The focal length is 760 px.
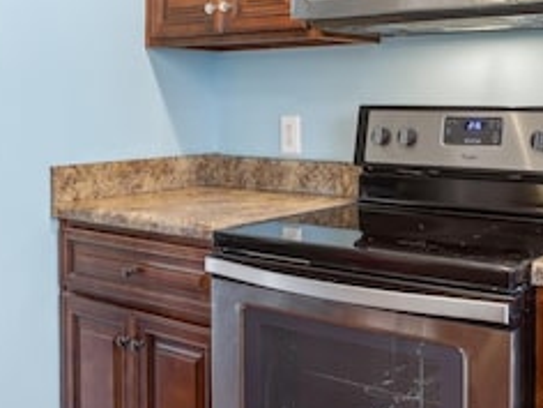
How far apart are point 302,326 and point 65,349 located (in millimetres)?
964

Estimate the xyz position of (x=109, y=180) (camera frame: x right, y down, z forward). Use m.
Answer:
(-0.48, -0.08, 2.46)

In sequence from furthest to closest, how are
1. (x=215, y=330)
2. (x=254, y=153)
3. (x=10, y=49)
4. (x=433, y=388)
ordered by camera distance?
(x=254, y=153)
(x=10, y=49)
(x=215, y=330)
(x=433, y=388)

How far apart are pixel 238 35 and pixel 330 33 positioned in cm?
30

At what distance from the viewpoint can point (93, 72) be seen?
7.87 feet

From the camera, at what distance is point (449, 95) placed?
213 cm

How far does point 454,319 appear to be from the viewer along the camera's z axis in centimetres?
140

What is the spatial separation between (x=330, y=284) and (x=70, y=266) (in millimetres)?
1014

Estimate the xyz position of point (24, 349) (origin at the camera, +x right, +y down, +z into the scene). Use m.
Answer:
(-0.66, 0.39, 2.32)

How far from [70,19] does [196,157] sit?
0.65 metres

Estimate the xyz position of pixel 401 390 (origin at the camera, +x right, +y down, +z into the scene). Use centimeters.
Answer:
(26, 36, 152)

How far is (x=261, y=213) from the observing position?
2.14m

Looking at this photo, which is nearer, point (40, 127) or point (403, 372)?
point (403, 372)

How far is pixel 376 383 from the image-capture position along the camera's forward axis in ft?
5.12

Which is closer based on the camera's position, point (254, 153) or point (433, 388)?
point (433, 388)

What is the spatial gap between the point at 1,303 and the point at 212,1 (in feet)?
3.36

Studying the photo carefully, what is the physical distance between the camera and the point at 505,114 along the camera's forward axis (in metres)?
1.90

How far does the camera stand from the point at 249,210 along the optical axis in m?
2.17

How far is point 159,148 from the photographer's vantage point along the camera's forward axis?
2.61 meters

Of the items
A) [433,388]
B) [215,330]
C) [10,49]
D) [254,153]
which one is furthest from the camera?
[254,153]

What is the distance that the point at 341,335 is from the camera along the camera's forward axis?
1.60 metres

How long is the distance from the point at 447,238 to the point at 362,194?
61 cm
